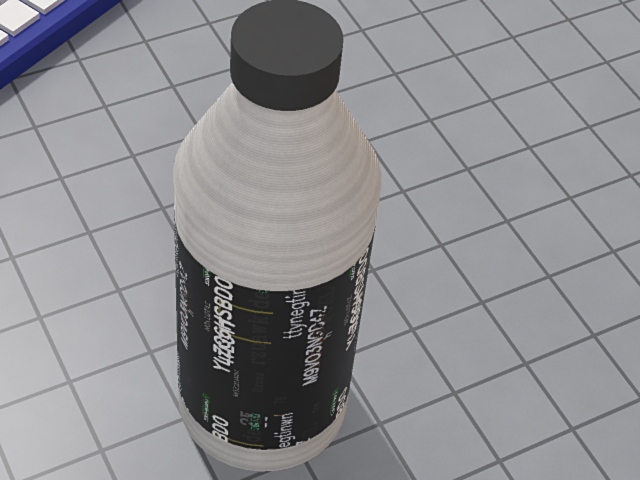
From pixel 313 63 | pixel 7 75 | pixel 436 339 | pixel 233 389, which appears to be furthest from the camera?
pixel 7 75

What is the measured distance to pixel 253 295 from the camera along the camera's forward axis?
0.391m

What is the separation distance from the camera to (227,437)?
0.457 meters

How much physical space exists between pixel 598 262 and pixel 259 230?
0.702 ft

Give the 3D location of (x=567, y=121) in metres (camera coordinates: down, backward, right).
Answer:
(-0.053, -0.593, 0.110)

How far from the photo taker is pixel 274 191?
368mm

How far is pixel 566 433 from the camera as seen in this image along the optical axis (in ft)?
1.604

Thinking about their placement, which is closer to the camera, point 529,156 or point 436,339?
point 436,339

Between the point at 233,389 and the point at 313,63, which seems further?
the point at 233,389

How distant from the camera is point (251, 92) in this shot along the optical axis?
0.353m

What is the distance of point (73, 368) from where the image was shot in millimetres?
492

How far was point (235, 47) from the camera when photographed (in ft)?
1.146

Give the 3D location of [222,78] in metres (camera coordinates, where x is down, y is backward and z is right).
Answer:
(-0.072, -0.595, -0.044)

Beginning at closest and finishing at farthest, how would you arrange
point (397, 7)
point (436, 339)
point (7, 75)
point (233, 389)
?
point (233, 389)
point (436, 339)
point (7, 75)
point (397, 7)

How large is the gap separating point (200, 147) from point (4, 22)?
239mm

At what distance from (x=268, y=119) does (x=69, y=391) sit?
17.2 cm

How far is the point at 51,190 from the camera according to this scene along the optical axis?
1.791 feet

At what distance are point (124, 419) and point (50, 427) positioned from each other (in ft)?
0.086

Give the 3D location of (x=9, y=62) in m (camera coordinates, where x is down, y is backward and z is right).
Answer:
(-0.077, -0.574, -0.134)

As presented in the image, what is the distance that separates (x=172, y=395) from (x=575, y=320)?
0.526 ft

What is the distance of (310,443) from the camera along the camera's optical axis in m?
0.465

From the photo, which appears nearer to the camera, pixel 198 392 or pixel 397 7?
pixel 198 392

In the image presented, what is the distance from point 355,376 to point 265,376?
0.267 feet
